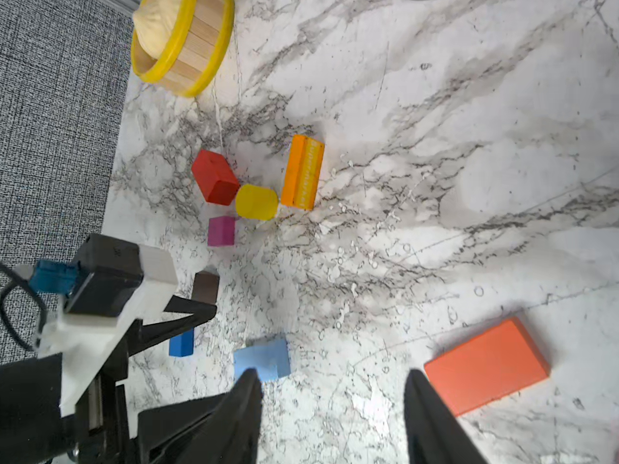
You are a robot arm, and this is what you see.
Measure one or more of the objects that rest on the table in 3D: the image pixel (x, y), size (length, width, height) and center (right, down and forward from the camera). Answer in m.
- yellow block: [303, 171], [0.056, 0.015, 0.028], [-0.004, -0.049, 0.285] m

